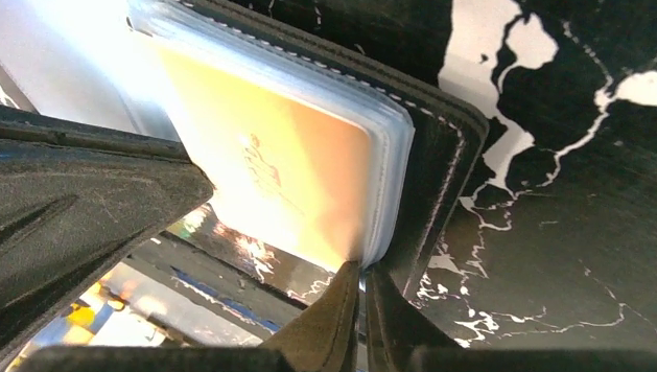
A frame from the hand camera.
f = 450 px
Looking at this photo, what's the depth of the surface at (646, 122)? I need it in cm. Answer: 6.6 cm
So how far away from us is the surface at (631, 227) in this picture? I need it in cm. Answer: 8.2 cm
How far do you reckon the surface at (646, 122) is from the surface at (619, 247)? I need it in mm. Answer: 34 mm
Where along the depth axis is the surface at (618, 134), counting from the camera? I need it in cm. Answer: 7.0 cm
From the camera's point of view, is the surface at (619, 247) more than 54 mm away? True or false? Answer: true
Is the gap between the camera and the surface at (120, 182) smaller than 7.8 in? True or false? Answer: true
